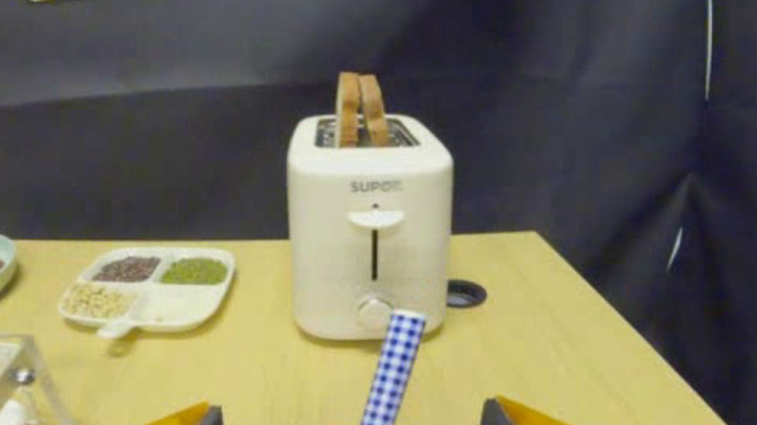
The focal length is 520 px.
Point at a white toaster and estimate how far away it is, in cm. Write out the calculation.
Position in the image: (368, 193)
Opposite edges: (289, 226), (450, 226)
Apparent size = 450 - 289 = 161 px
Physical size: about 11.0 cm
Distance from the camera = focal length * physical size / apparent size = 520 * 11.0 / 161 = 35.5 cm
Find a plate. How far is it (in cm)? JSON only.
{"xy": [168, 306], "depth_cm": 43.5}
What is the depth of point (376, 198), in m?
0.338
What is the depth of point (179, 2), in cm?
58.7
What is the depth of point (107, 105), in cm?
62.0
